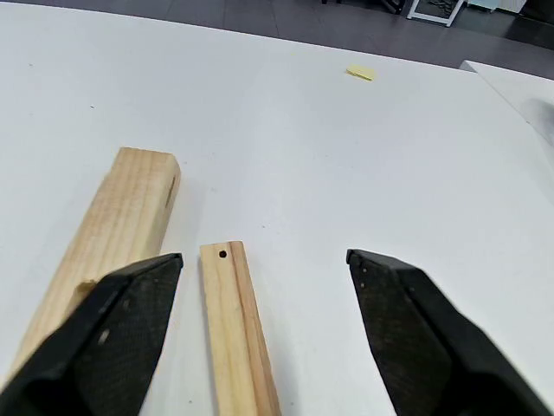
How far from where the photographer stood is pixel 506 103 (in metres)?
0.339

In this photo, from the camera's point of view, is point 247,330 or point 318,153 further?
point 318,153

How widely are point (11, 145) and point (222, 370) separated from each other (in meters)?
0.218

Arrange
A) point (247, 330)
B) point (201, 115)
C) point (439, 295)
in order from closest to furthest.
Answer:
1. point (439, 295)
2. point (247, 330)
3. point (201, 115)

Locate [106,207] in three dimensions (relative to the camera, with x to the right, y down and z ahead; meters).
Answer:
(-0.093, -0.014, 0.148)

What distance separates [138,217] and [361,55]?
36.0 centimetres

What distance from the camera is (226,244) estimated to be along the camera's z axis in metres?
0.154

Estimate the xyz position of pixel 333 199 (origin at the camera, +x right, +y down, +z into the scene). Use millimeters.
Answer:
(48, -25, 204)

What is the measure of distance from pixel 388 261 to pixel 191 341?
0.107 meters

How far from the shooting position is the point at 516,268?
19.1 centimetres

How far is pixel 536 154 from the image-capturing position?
0.924ft

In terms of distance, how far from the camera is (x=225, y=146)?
218 mm

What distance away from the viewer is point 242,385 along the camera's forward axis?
11.7 centimetres

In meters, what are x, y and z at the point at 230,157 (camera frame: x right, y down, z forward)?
(-0.034, -0.060, 0.213)

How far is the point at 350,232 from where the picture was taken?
18.9cm

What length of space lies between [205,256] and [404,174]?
187mm

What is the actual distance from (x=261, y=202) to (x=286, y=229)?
0.028 m

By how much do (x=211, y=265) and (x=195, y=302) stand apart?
23 millimetres

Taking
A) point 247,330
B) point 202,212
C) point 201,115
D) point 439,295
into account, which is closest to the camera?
point 439,295

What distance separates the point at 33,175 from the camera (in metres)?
0.176

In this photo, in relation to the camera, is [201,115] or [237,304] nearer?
[237,304]

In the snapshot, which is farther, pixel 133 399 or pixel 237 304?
pixel 237 304

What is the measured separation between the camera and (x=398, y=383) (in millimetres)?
68
